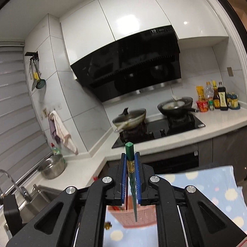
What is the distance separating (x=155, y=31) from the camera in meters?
0.64

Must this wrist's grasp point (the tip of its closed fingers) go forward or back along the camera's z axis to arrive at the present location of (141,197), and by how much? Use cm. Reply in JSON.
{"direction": "back", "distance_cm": 6.4}

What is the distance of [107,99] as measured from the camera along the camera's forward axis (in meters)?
1.26

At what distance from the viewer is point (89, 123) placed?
1.05 metres

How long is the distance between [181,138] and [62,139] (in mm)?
896

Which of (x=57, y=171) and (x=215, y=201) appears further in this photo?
(x=57, y=171)

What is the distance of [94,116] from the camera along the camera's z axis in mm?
1144

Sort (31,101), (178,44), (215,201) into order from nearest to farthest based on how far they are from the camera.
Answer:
(215,201) → (178,44) → (31,101)

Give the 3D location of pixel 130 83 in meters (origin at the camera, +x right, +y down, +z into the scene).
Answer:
(0.067, -0.387, 1.113)

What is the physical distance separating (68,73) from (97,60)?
277 mm

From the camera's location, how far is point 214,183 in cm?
34.5

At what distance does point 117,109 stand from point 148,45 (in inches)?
31.66

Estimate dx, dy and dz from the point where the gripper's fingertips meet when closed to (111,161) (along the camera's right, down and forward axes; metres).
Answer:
(-0.102, 0.252, 0.744)

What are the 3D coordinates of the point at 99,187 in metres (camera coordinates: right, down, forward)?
(-0.016, 0.042, 0.068)

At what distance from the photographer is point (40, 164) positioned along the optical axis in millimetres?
841

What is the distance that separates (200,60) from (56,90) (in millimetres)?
1433

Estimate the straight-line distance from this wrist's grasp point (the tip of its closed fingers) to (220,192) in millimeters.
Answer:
467

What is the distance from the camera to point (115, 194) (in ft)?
0.22

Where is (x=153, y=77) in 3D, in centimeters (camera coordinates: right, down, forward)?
(27.6, -44.4, 104.0)

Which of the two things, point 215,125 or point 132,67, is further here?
point 132,67

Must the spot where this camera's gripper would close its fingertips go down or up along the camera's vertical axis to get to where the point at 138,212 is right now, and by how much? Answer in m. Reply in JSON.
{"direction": "down", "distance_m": 0.226}

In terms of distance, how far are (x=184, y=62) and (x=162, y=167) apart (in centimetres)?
106.0

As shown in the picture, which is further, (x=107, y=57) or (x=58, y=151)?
(x=58, y=151)

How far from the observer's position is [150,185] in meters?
0.07

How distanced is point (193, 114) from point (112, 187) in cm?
115.6

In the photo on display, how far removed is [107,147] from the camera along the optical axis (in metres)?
1.01

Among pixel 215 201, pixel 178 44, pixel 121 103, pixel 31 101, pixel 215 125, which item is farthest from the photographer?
pixel 121 103
